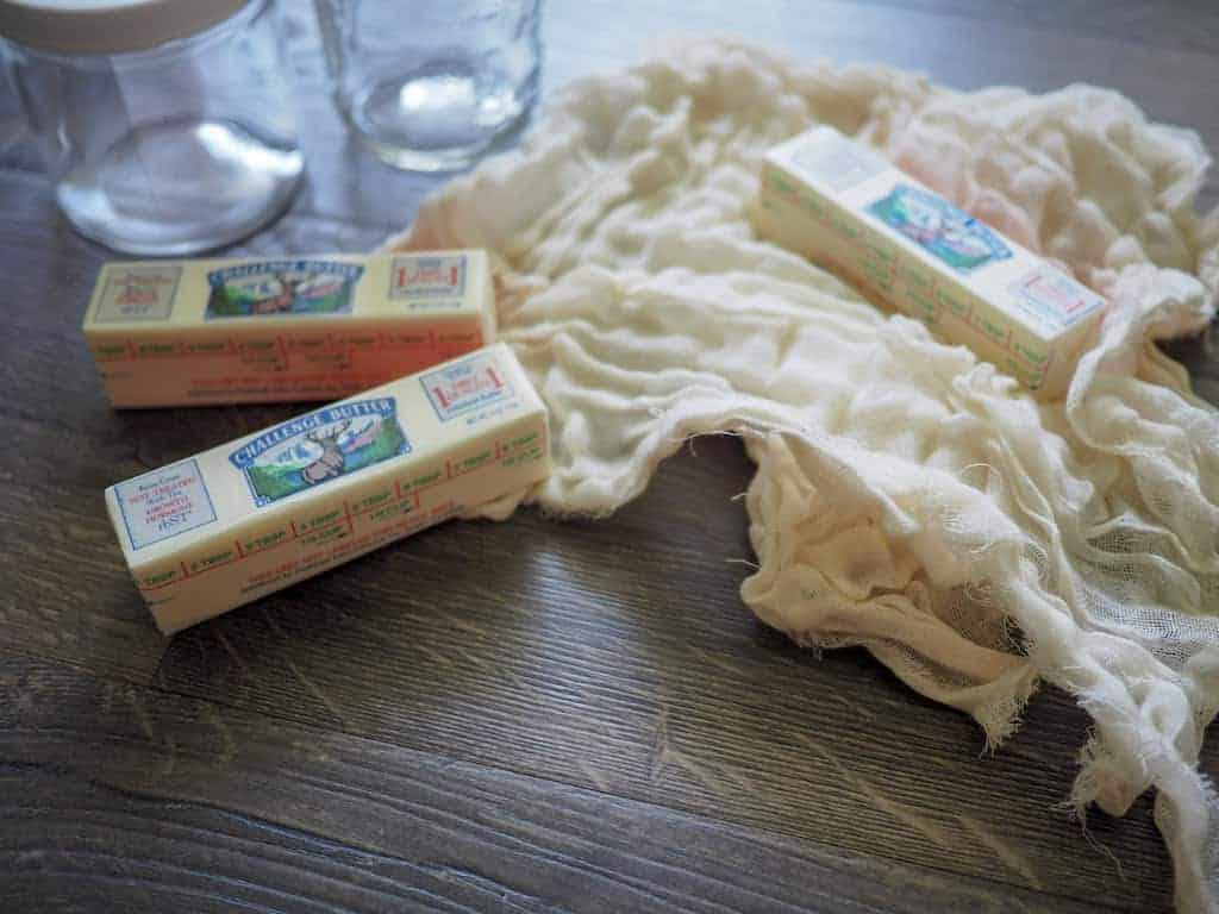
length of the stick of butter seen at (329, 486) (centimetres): 11.6
